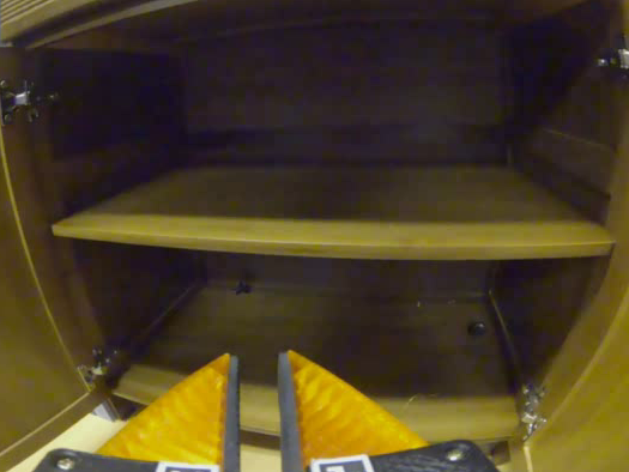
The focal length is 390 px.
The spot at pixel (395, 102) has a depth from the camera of 45.6 cm.
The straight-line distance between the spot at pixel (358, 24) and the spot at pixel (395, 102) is 12.3 cm.
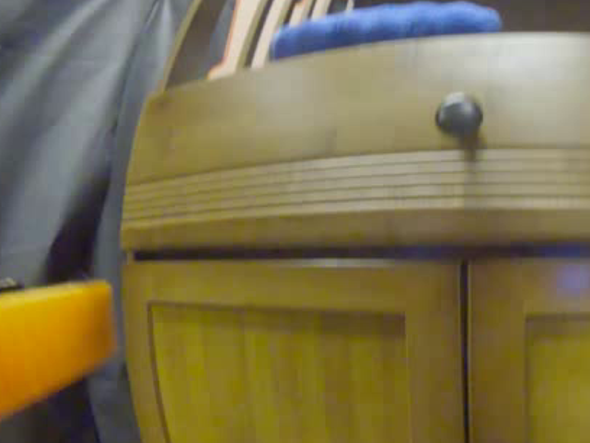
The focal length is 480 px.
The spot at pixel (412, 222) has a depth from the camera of 23.2 cm.
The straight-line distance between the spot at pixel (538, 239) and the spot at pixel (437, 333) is 7.5 cm.
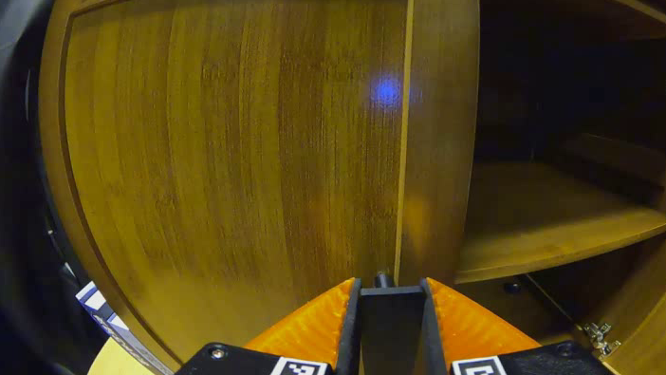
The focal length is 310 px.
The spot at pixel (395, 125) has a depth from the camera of 13.0 cm.
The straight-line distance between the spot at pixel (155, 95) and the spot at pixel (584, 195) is 39.7 cm.
